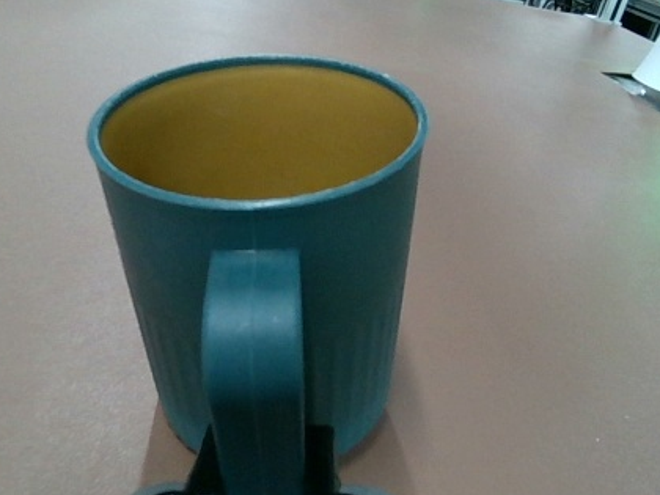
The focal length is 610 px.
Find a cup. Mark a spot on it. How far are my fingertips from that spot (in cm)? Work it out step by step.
Where the fingertips would meet: at (269, 460), depth ≈ 16.4 cm
Cup: at (260, 175), depth ≈ 18.4 cm
Forward = object depth - fingertip depth = 18.4 - 16.4 = 2.0 cm
Right of the fingertips ≈ -0.4 cm
Down from the fingertips ≈ -7.9 cm
Total distance = √(forward² + right² + down²) = √(2.0² + (-0.4)² + (-7.9)²) = 8.2 cm
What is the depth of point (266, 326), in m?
0.104
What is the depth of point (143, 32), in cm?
58.4
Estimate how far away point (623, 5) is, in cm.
133.9
